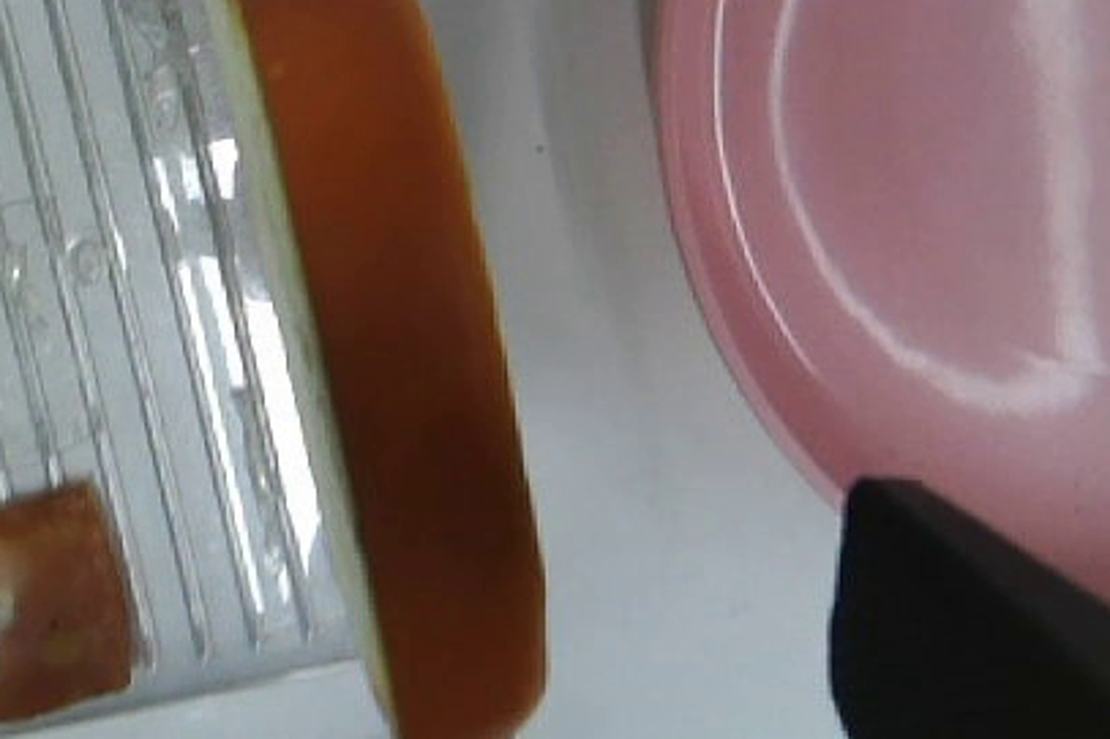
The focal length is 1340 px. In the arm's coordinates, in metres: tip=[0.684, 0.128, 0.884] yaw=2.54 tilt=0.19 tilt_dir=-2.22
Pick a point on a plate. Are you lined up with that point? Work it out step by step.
Plate: pixel (964, 34)
Where the gripper would land: (388, 524)
Offset right in the image ≈ 0.112 m
Offset up in the image ≈ 0.048 m
Image right, in the arm's axes = (cos(yaw), sin(yaw)) = (cos(2.54), sin(2.54)) = (-0.824, 0.566)
Image up, in the arm's axes = (-sin(yaw), cos(yaw)) = (-0.566, -0.824)
Move = offset right × image right + offset up × image up = 0.112 × (-0.824, 0.566) + 0.048 × (-0.566, -0.824) = (-0.119, 0.024) m
New position = tip + move = (0.684, 0.128) + (-0.119, 0.024) = (0.565, 0.152) m
Length of the move = √((-0.119)² + 0.024²) = 0.121 m
Lined up (within 0.02 m)? 0.121 ≥ 0.02, so no
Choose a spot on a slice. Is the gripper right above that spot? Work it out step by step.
Slice: pixel (353, 170)
Where the gripper would land: (388, 524)
Offset right in the image ≈ -0.004 m
Offset up in the image ≈ 0.035 m
Image right, in the arm's axes = (cos(yaw), sin(yaw)) = (cos(2.54), sin(2.54)) = (-0.824, 0.566)
Image up, in the arm's axes = (-sin(yaw), cos(yaw)) = (-0.566, -0.824)
Move = offset right × image right + offset up × image up = -0.004 × (-0.824, 0.566) + 0.035 × (-0.566, -0.824) = (-0.017, -0.031) m
New position = tip + move = (0.684, 0.128) + (-0.017, -0.031) = (0.667, 0.097) m
Length of the move = √((-0.017)² + (-0.031)²) = 0.035 m
Lined up (within 0.02 m)? 0.035 ≥ 0.02, so no
